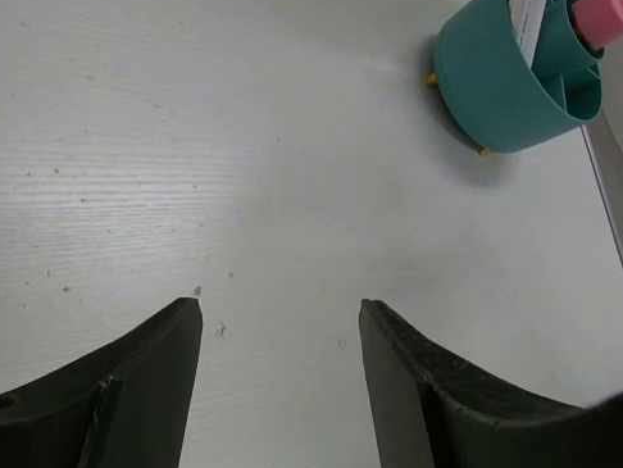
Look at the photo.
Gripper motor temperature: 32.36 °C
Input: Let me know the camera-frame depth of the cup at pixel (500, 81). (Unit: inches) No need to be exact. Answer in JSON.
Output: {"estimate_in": 16}
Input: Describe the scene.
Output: A mostly bare, pale surface with small dark specks fills the view. A rounded holder with compartments stands at the upper right with a few items in it. Two dark gripper fingers reach in from the bottom.
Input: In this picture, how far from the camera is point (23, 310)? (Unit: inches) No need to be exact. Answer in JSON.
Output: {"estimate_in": 9}
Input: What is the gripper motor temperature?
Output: 32.36 °C
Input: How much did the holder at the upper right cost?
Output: Can't tell from the photo.
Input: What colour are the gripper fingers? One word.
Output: Black
